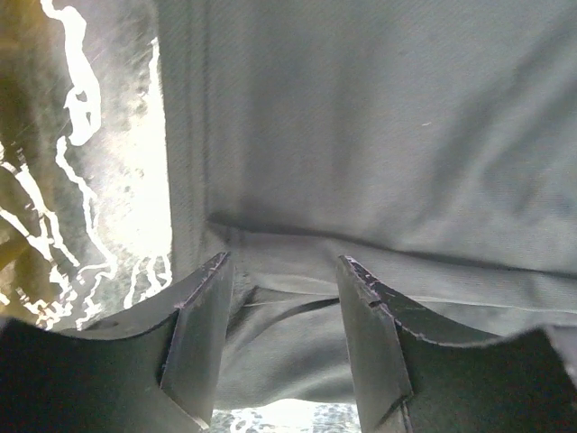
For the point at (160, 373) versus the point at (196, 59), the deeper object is the point at (196, 59).
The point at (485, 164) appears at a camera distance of six inches.
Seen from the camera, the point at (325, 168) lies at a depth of six inches.
